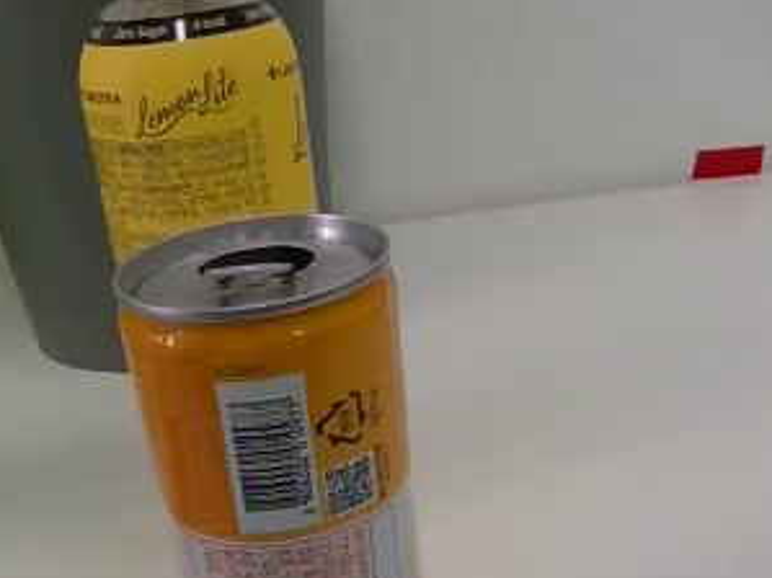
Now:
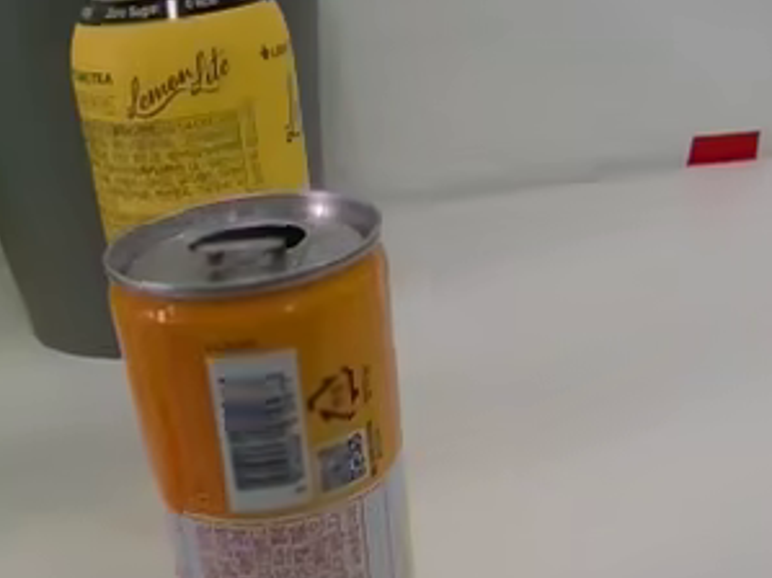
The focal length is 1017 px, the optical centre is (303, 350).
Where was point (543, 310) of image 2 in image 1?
[548, 326]
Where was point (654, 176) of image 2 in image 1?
[659, 191]
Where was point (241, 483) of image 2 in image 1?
[249, 505]
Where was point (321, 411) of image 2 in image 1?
[329, 435]
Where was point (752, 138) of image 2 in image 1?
[756, 152]
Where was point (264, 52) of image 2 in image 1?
[272, 72]
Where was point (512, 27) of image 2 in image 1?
[517, 42]
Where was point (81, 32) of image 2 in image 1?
[89, 52]
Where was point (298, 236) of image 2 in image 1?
[306, 259]
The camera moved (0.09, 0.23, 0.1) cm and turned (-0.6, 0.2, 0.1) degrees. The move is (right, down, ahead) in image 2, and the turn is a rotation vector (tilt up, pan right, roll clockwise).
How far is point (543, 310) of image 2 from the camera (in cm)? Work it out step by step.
Same point in image 1: (548, 326)
Lens distortion: small
With the camera's turn undone = (548, 326) rotated by (0.6, -0.2, -0.1) degrees = (544, 315)
Shift in y = 315 - 310 = 5 px, too small to triangulate
Depth ≈ 46.8 cm
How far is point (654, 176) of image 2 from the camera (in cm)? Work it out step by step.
Same point in image 1: (659, 191)
Lens distortion: small
With the camera's turn undone = (659, 191) rotated by (0.6, -0.2, -0.1) degrees = (655, 180)
Shift in y = 180 - 176 = 4 px, too small to triangulate
Depth ≈ 63.3 cm
